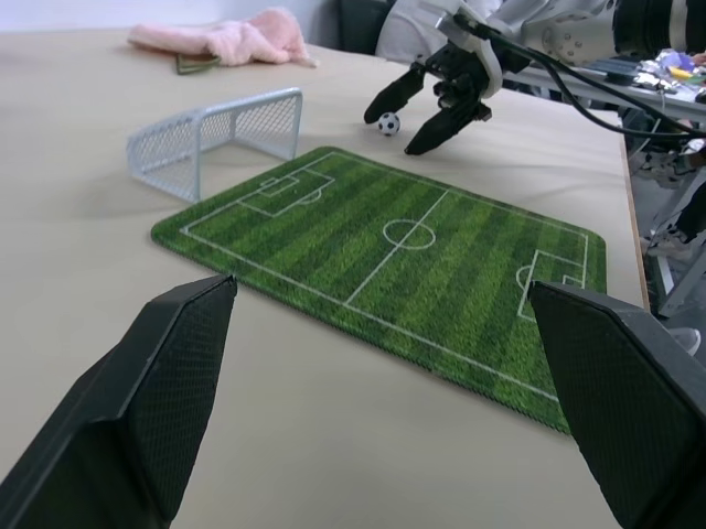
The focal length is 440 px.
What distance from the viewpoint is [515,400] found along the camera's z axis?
0.167m

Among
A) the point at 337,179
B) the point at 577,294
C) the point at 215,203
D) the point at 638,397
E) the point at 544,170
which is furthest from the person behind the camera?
the point at 544,170

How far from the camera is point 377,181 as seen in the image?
0.333 m

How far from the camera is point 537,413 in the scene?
16.3 centimetres

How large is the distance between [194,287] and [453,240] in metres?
0.207

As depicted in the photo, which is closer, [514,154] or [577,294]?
[577,294]

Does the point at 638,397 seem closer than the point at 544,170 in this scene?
Yes

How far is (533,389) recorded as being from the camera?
0.173 m

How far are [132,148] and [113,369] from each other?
25.0 centimetres

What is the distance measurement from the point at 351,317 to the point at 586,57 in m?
0.333

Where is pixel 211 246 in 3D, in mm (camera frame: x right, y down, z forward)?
(-75, -11, 230)

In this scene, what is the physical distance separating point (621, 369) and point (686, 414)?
1.3 centimetres

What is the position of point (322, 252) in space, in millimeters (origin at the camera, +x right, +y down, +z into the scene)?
(-16, -8, 239)

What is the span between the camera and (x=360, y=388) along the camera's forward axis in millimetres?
166

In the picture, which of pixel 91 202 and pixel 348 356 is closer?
pixel 348 356

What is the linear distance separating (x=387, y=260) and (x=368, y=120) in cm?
25.7

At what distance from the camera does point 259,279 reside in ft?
0.697

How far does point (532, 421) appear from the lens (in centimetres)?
16.1

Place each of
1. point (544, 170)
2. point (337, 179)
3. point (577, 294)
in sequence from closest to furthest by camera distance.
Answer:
point (577, 294), point (337, 179), point (544, 170)

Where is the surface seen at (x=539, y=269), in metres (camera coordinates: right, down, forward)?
(0.110, 0.001, 0.255)

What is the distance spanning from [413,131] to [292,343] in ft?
1.103

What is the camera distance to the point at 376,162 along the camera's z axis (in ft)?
1.203

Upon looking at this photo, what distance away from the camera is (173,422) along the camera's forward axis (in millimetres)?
68
